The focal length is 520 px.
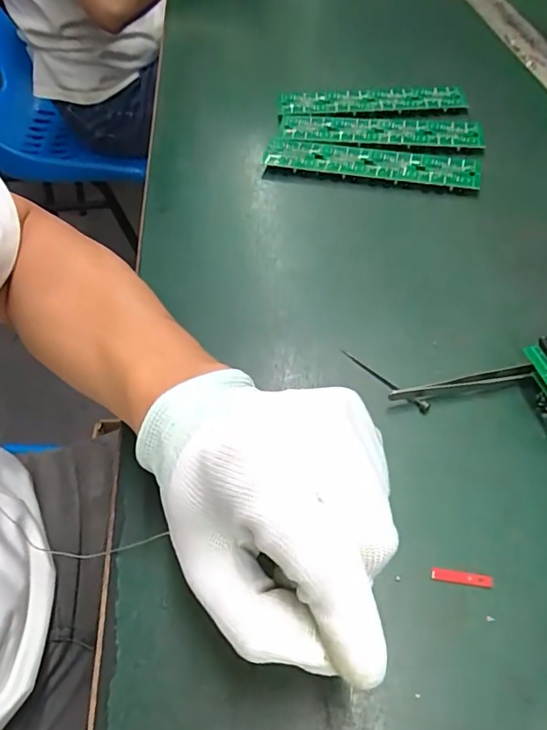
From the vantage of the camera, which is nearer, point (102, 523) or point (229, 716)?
point (229, 716)

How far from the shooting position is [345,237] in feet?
1.498

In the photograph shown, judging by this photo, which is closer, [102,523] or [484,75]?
[102,523]

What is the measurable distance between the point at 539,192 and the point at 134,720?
17.41 inches

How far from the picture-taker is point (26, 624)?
1.183 ft

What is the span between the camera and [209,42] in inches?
33.59

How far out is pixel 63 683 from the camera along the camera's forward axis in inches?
15.68

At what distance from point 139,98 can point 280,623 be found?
101.2cm

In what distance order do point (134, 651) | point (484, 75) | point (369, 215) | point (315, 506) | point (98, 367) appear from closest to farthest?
1. point (315, 506)
2. point (134, 651)
3. point (98, 367)
4. point (369, 215)
5. point (484, 75)

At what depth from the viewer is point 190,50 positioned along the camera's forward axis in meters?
0.860

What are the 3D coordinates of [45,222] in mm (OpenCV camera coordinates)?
(-148, -92, 337)

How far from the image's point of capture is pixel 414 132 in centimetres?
47.0

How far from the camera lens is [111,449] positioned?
0.502 metres

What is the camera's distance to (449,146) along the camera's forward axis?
45.7 cm

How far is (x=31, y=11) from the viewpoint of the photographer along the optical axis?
0.847 meters

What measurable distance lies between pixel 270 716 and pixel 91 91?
99.0cm

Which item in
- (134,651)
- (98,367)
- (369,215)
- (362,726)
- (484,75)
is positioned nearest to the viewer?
(362,726)

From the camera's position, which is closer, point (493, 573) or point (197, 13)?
point (493, 573)

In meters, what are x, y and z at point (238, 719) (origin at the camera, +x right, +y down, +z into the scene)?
(-0.015, 0.149, 0.218)

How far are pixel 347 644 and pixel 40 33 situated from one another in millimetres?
1044

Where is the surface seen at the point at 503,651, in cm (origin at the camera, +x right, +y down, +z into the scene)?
(9.9, 12.4, 22.5)

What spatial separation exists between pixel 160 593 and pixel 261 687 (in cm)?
6.2

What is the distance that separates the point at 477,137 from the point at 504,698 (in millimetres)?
426
